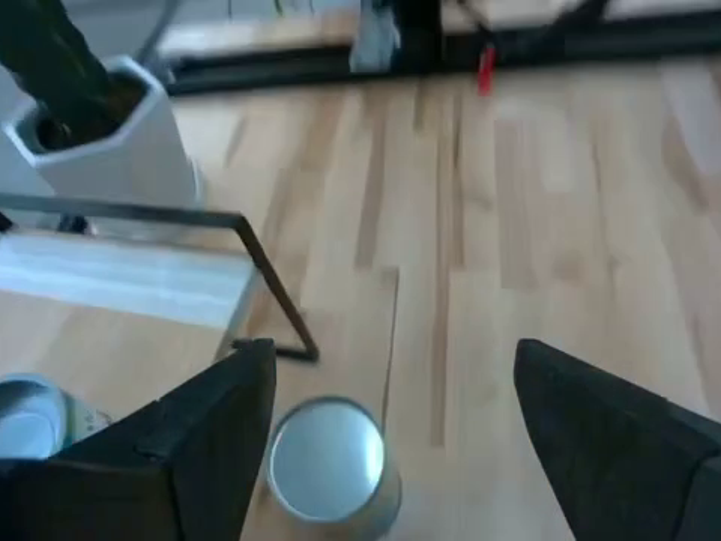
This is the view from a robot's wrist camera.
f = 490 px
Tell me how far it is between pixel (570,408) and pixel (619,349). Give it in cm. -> ~32.8 centimetres
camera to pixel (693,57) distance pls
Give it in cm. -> ~53.8 centimetres
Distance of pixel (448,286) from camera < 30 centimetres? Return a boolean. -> False
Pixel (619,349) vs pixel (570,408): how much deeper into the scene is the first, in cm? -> ~28.4 centimetres
